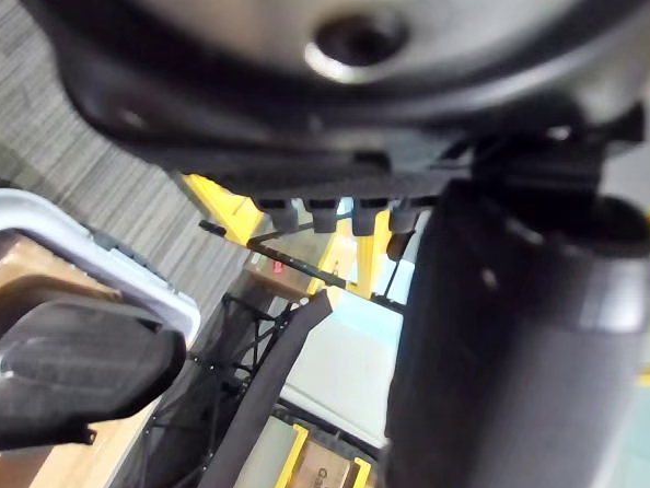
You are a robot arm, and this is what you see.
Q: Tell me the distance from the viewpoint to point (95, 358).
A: 428mm
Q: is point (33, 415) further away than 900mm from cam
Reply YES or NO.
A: NO
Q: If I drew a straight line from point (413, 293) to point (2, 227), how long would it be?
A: 412mm
